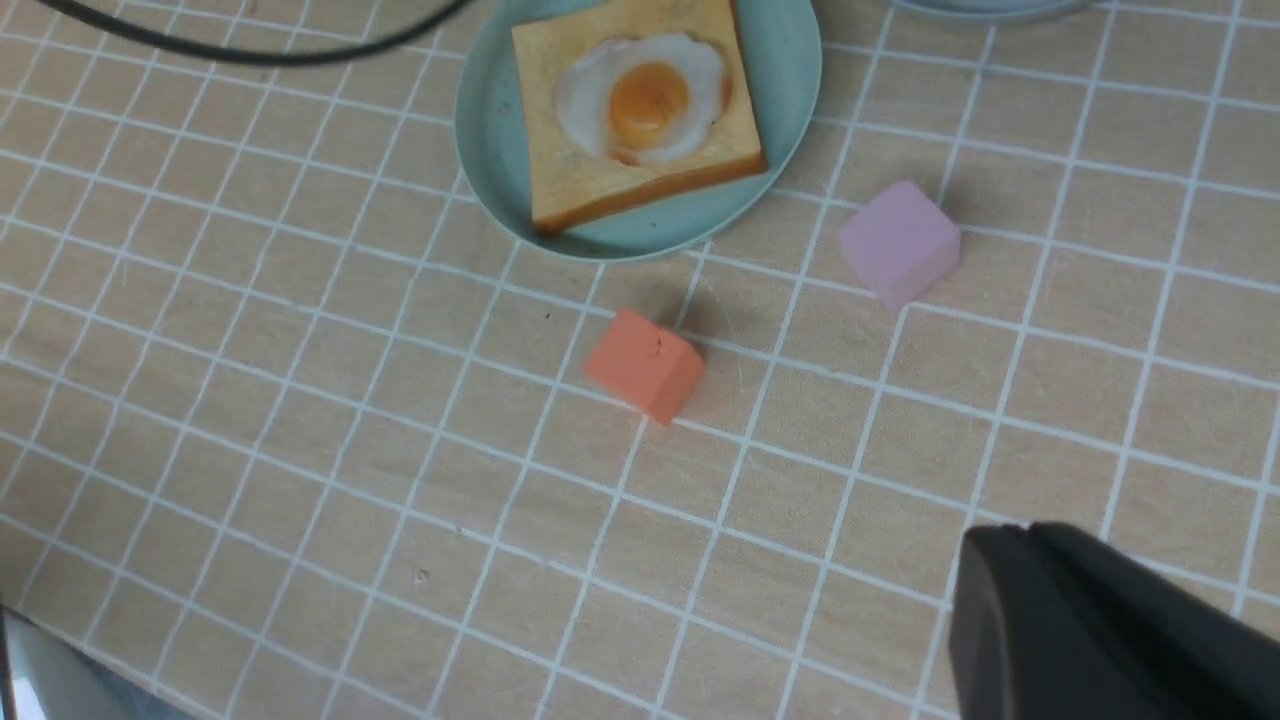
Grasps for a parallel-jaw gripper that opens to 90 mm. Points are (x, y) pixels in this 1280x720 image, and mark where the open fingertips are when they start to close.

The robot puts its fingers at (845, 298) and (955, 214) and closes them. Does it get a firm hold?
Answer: Yes

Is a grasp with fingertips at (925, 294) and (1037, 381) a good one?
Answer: No

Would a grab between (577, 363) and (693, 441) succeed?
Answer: Yes

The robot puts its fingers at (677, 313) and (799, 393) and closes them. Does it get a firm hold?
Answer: No

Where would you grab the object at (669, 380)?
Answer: [[620, 423], [680, 324]]

